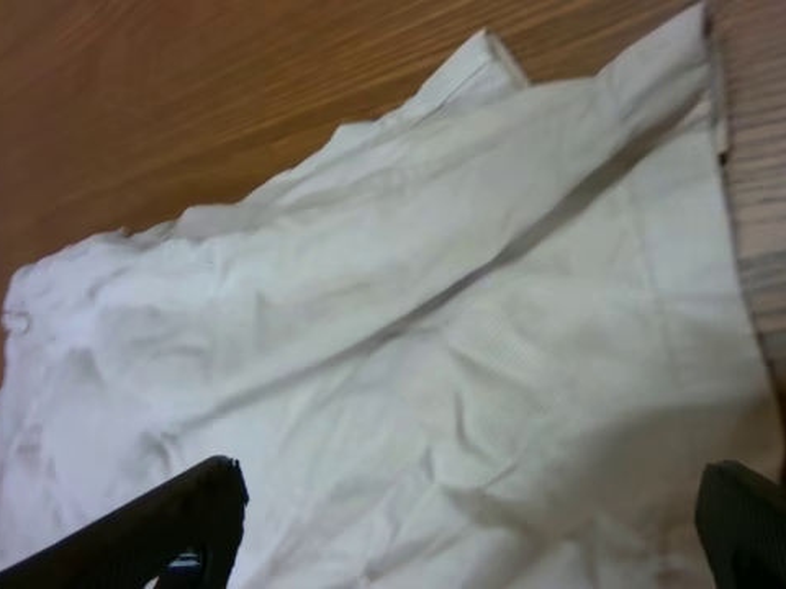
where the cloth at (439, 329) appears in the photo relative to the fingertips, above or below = Above
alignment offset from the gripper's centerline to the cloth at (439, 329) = Left by 13mm, down by 34mm
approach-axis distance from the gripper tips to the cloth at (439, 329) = 121mm
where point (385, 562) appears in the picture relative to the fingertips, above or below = Below
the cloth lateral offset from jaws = Left by 13mm
